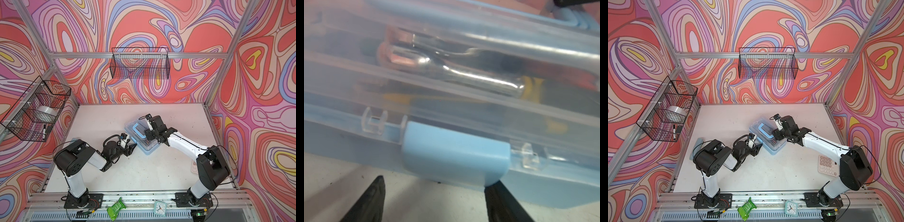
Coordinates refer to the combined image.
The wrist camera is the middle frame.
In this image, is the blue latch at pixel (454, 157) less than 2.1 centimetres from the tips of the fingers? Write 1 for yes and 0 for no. 0
